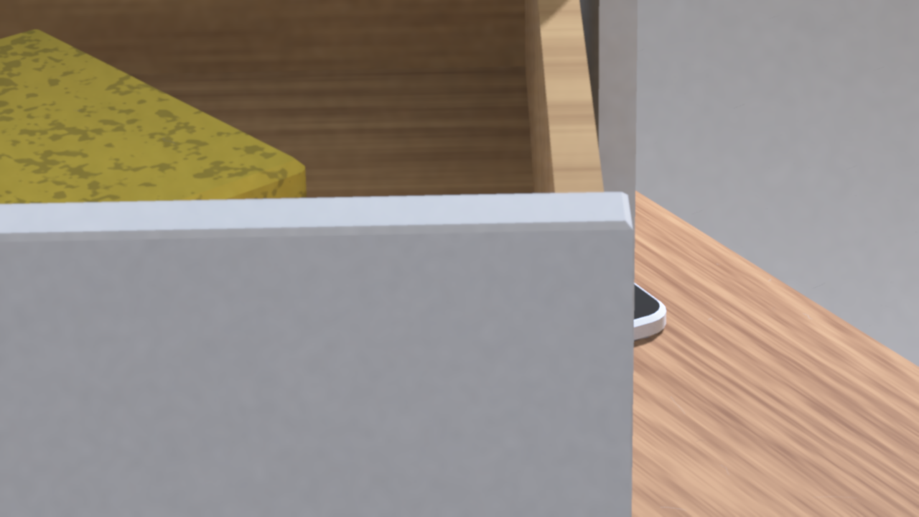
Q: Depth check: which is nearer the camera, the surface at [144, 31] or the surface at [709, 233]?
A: the surface at [144, 31]
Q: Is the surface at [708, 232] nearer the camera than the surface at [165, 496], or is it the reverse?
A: the surface at [165, 496]
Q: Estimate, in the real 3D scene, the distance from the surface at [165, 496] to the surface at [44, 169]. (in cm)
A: ~11.6 cm
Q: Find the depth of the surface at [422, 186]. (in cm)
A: ~56.0 cm
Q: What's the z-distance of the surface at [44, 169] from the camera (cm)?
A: ~49.3 cm
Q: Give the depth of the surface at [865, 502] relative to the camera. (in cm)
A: ~77.9 cm
